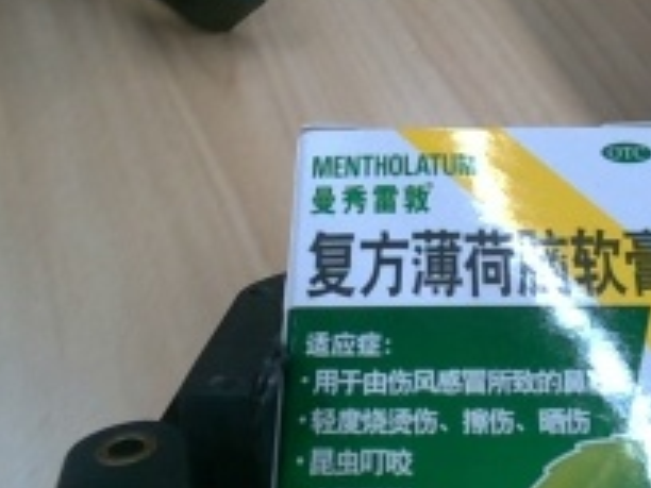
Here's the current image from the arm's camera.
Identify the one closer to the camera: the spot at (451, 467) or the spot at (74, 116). spot at (451, 467)
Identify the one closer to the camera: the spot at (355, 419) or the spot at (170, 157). spot at (355, 419)
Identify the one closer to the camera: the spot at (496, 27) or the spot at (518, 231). spot at (518, 231)
